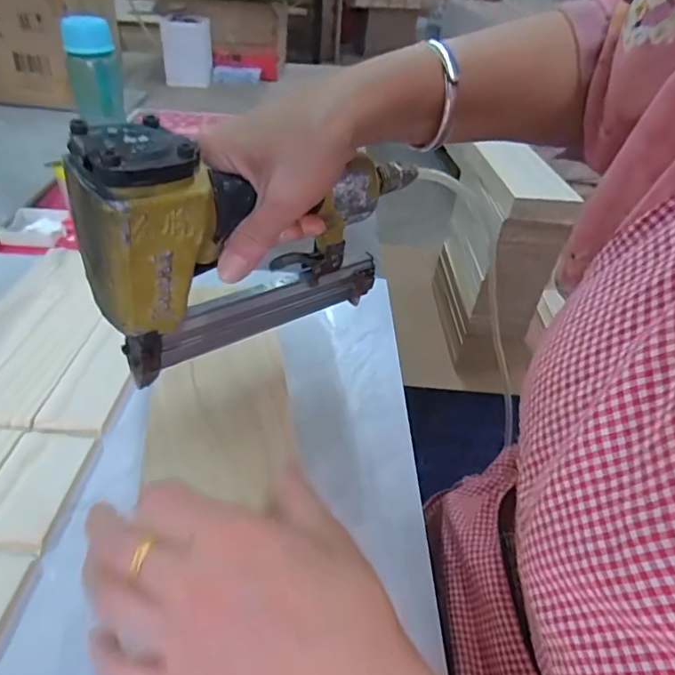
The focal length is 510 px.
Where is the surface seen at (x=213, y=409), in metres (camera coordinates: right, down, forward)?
(-0.091, 0.053, 0.370)

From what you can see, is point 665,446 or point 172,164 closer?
point 665,446

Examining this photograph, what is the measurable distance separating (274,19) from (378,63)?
4.095ft

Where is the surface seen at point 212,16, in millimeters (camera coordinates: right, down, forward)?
(-321, -824, 1275)

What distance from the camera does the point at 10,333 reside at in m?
0.486

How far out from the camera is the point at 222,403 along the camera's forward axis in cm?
37.4

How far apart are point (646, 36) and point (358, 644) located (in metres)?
0.303

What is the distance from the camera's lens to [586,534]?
6.63 inches

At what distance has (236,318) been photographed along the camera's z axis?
1.166 ft

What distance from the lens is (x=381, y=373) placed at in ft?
1.654

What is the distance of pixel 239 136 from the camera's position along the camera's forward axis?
27.7 cm

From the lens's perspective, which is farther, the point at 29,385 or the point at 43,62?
the point at 43,62

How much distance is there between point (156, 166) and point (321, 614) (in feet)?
0.667

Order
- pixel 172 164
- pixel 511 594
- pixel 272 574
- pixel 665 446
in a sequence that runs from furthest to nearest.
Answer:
1. pixel 511 594
2. pixel 172 164
3. pixel 272 574
4. pixel 665 446

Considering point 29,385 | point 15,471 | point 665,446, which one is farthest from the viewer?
point 29,385

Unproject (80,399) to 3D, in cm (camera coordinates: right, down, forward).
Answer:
(-22.3, 5.4, 43.0)

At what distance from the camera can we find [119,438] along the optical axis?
0.407 metres

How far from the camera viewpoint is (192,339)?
0.337 metres

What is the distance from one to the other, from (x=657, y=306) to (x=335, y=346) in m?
0.363

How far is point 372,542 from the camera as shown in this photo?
361 millimetres

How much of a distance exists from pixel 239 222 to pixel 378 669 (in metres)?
0.226

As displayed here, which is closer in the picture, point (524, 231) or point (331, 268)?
point (331, 268)

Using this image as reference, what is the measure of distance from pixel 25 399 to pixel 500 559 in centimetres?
39.1
